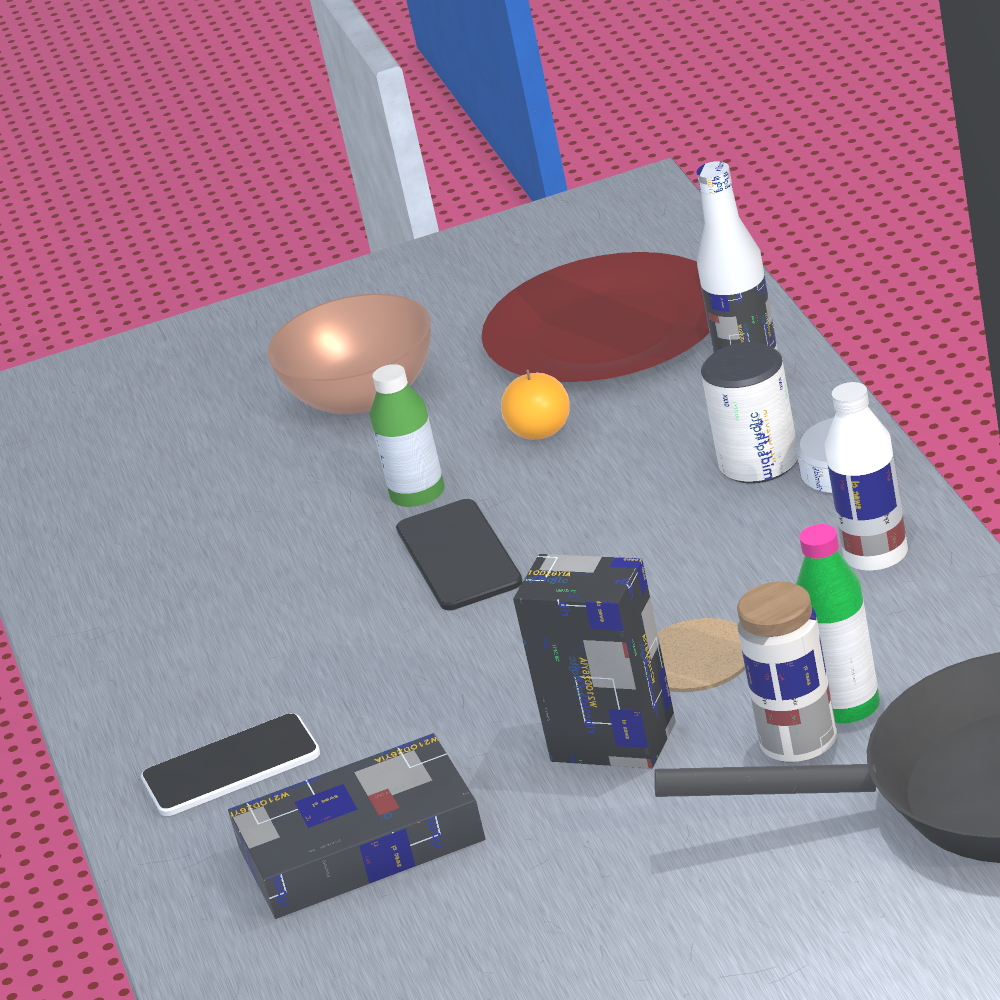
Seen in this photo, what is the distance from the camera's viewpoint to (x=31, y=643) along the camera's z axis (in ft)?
10.763

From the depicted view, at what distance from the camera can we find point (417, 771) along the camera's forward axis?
2.931 m

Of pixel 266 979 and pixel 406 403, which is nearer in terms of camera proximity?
pixel 266 979

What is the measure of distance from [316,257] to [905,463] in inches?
106.28

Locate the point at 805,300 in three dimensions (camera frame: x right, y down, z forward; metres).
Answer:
(0.460, -0.300, 5.427)

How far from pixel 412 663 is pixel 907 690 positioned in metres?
0.472

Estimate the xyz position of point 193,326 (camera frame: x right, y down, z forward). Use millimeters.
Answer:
(-317, -179, 3727)

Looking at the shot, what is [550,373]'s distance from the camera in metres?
3.481

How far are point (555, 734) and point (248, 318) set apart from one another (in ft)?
2.965

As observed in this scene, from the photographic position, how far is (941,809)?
282.1 cm

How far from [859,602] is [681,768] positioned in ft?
0.689

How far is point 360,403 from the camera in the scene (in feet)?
11.378

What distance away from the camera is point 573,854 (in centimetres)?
286.9

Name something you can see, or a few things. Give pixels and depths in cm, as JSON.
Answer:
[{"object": "can", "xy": [750, 412], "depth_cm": 322.7}, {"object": "plate", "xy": [599, 317], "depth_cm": 357.3}]

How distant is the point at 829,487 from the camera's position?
10.580ft

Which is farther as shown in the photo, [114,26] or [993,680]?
[114,26]

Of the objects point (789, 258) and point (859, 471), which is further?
point (789, 258)

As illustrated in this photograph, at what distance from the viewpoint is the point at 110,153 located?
6318mm
